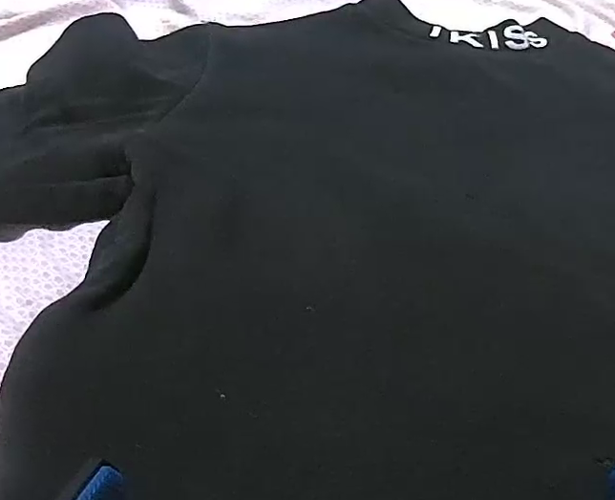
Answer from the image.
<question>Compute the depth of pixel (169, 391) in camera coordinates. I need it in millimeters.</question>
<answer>174 millimeters</answer>
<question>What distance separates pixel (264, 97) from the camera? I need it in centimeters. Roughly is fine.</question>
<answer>30 centimeters</answer>
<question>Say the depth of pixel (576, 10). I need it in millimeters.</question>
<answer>462 millimeters</answer>
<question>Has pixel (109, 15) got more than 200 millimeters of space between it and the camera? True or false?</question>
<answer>true</answer>
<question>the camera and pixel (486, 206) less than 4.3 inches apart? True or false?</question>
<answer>false</answer>
